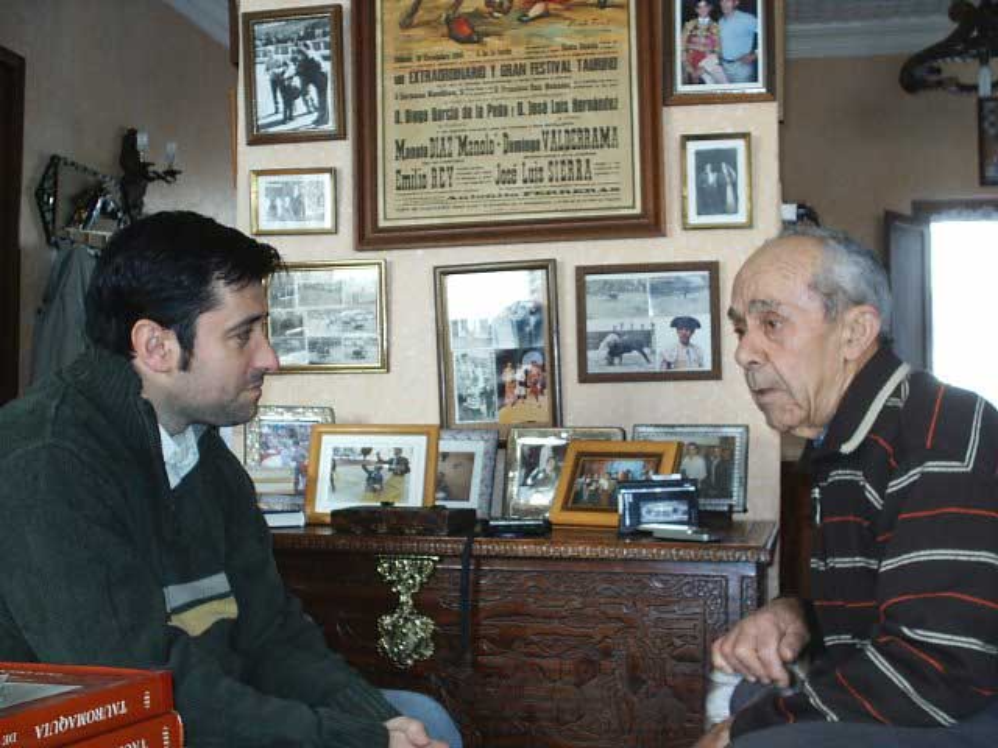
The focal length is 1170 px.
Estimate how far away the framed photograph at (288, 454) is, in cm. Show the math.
Edges: (249, 424), (332, 423)
Actual size ≈ 20.9 cm
Size in pixels = √((332 - 249)² + (424 - 423)²) = 83 px
Depth = focal length · actual size / size in pixels = 1170 · 20.9 / 83 = 294.6 cm
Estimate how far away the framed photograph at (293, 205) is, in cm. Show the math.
Edges: (249, 201), (337, 201)
Actual size ≈ 22.7 cm
Size in pixels = 337 - 249 = 88 px
Depth = focal length · actual size / size in pixels = 1170 · 22.7 / 88 = 301.8 cm
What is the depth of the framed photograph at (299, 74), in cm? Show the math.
Edges: (293, 7), (292, 142)
Actual size ≈ 34.8 cm
Size in pixels = √((293 - 292)² + (142 - 7)²) = 135 px
Depth = focal length · actual size / size in pixels = 1170 · 34.8 / 135 = 301.6 cm
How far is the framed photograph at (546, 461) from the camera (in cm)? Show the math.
Edges: (507, 438), (625, 438)
Actual size ≈ 27.8 cm
Size in pixels = 625 - 507 = 118 px
Depth = focal length · actual size / size in pixels = 1170 · 27.8 / 118 = 275.6 cm
